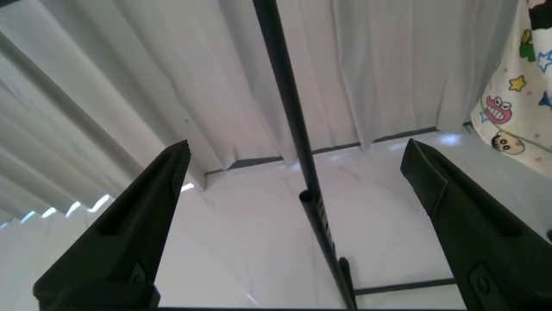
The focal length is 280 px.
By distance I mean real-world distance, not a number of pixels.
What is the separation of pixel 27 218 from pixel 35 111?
1.103 metres

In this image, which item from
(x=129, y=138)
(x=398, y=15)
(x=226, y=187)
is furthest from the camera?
(x=226, y=187)

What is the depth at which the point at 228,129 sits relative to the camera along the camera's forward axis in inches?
57.14

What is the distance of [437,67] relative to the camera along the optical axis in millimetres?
1200

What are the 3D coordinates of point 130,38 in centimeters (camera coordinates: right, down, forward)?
(-55.8, -45.7, 107.6)

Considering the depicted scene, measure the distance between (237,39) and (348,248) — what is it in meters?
0.947

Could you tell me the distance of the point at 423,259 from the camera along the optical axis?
40.94 inches

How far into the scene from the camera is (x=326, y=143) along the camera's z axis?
1506 millimetres

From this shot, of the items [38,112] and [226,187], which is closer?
[38,112]

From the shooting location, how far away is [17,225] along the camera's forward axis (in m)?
1.844

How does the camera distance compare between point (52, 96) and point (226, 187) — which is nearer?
point (52, 96)

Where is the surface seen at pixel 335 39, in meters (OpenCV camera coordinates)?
(0.240, -0.457, 1.091)

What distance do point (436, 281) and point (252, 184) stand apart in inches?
36.39

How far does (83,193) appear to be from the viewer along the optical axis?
1.700 metres

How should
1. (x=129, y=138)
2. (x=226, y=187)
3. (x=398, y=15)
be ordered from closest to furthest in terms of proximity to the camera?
(x=398, y=15)
(x=129, y=138)
(x=226, y=187)

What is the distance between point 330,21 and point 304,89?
0.311 m

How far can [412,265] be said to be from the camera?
3.401 feet

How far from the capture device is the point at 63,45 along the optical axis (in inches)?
40.06

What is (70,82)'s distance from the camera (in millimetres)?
1120

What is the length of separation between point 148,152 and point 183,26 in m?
0.668

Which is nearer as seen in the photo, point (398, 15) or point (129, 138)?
point (398, 15)

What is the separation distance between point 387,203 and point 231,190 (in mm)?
793

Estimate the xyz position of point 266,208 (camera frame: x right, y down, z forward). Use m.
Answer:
(-0.042, 0.260, 1.395)
